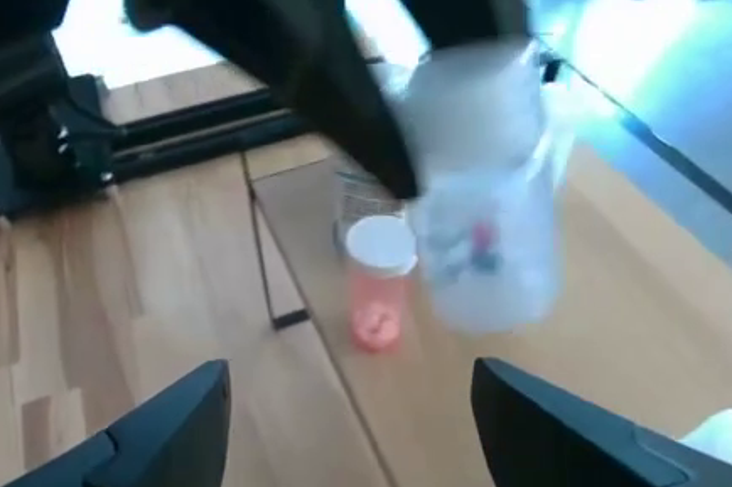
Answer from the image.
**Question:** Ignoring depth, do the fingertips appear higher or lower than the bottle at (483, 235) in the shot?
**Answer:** Lower.

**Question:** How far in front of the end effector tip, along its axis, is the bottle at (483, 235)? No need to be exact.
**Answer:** 0.04 m.

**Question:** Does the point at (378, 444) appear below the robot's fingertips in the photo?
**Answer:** Yes.

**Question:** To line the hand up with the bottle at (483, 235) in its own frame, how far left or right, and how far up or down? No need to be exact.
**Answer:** Right by 0.03 m / up by 0.02 m.

